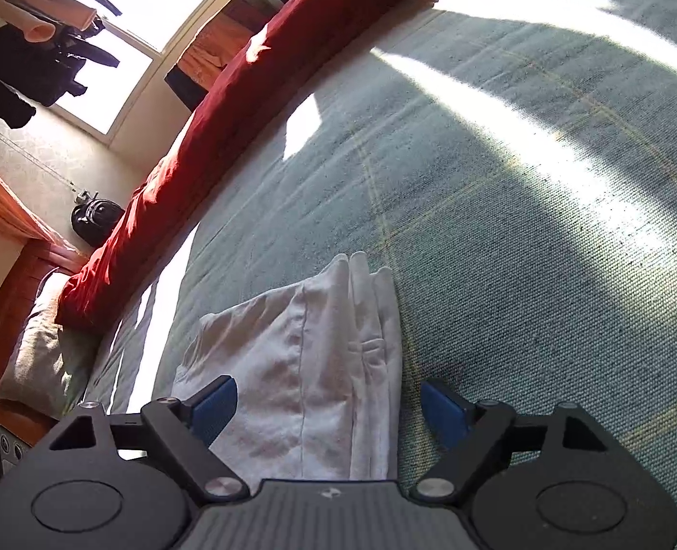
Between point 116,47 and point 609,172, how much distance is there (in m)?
2.686

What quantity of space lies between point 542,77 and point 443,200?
0.114 meters

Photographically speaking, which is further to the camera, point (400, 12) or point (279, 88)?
point (279, 88)

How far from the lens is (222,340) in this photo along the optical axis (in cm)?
25.5

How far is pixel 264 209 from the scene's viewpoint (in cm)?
37.5

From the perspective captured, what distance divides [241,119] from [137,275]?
541mm

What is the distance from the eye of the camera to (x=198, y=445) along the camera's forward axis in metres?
0.066

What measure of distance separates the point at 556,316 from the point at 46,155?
270.6cm

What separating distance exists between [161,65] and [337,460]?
2.552 meters

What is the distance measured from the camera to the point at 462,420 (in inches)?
3.45

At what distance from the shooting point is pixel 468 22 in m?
0.278

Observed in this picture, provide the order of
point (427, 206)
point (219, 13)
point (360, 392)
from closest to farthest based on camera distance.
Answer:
point (360, 392) < point (427, 206) < point (219, 13)

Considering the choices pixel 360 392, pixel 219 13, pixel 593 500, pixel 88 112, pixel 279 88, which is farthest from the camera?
pixel 88 112

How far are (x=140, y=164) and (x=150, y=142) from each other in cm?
21.8

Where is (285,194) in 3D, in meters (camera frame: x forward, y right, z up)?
(0.354, -0.053, 0.082)

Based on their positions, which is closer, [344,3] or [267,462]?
[267,462]

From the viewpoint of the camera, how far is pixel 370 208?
23.1 cm

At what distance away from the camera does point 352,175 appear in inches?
10.66

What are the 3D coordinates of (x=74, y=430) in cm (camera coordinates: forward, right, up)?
(6.2, -6.4, -3.7)

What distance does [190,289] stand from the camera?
44.7 centimetres

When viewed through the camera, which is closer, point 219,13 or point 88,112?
point 219,13

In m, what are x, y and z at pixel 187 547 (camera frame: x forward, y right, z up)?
(0.037, -0.022, -0.040)

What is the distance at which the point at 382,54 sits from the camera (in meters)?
0.385
